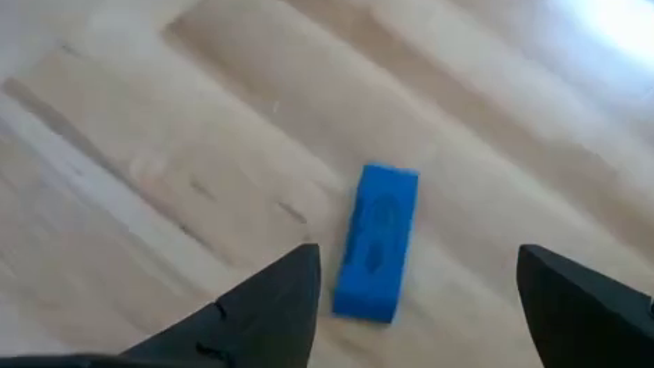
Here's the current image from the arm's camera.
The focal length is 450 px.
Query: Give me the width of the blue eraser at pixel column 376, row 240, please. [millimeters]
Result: About 20mm.
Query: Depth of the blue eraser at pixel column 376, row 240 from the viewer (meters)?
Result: About 0.15m.
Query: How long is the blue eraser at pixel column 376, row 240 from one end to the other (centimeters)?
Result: I make the blue eraser at pixel column 376, row 240 about 5cm.
